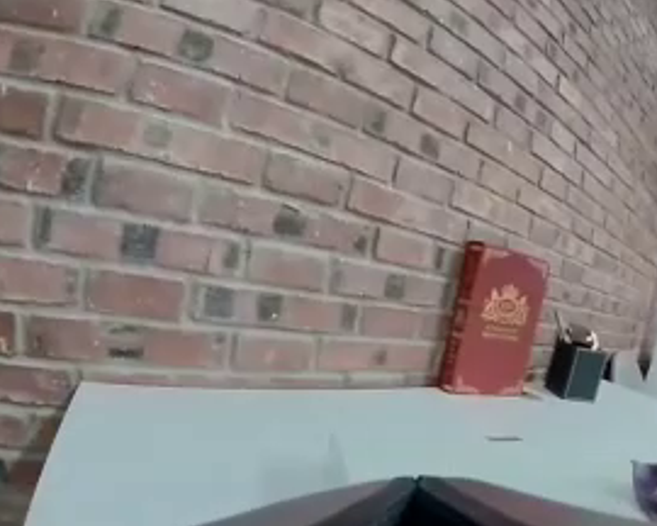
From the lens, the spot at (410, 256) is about 0.585 metres away.
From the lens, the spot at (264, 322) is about 0.495 metres away.
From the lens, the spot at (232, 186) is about 0.461 metres away.
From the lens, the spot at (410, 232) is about 0.580 metres away.
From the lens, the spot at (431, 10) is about 0.545 metres away.
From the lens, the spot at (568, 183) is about 0.766 metres away.
